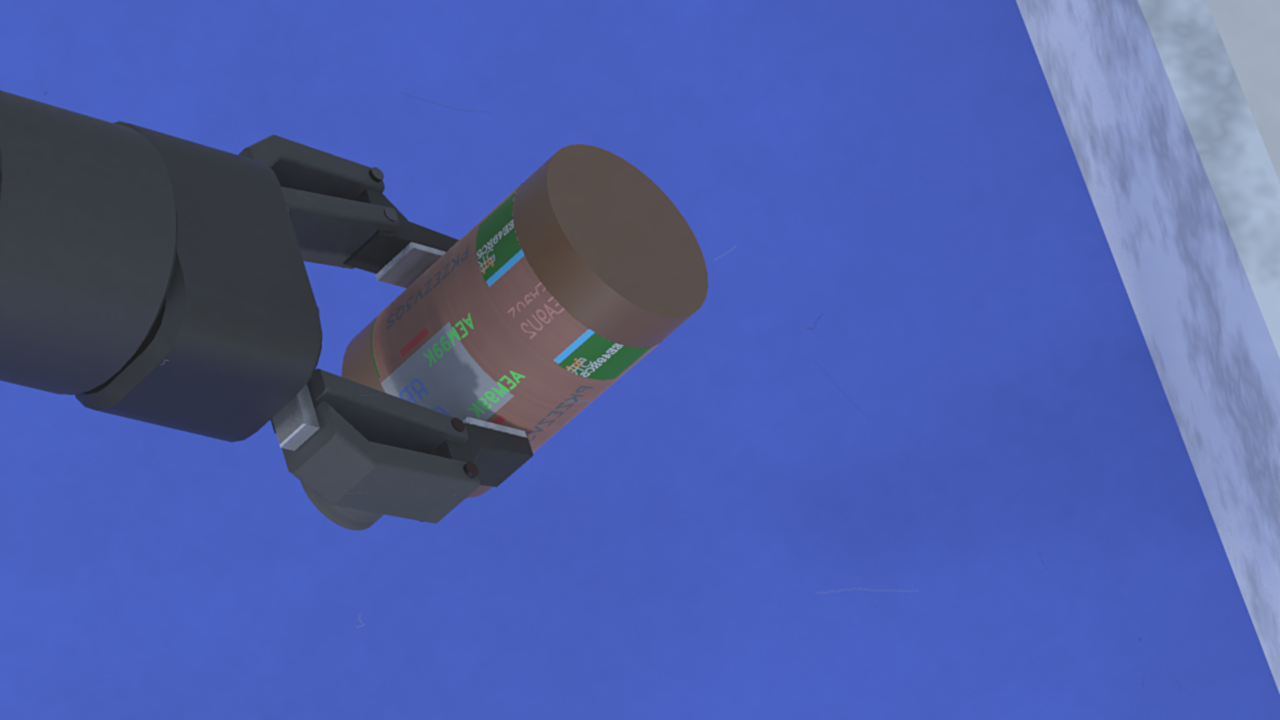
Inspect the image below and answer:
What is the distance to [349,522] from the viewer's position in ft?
4.167

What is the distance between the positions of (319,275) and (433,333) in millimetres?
210

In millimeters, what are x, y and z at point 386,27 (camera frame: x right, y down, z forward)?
(-86, -113, 1465)

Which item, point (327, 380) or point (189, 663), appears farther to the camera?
point (189, 663)

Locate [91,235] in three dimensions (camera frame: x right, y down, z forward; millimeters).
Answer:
(-140, -32, 1105)

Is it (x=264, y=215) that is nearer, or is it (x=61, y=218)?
(x=61, y=218)

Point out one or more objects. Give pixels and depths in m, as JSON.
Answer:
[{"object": "bottle", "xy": [536, 304], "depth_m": 1.198}]

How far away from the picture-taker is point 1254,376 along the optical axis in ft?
4.239

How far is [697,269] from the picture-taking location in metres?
1.226

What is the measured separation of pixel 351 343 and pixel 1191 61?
0.270 m

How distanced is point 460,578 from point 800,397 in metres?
0.127

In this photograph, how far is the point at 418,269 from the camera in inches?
49.32

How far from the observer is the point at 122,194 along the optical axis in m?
1.115

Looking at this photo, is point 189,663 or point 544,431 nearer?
point 544,431

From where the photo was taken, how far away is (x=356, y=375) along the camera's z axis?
123.8 centimetres

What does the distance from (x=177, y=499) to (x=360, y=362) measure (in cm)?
16.6

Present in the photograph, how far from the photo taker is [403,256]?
1245 mm

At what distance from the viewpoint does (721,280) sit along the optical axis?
1.421 metres
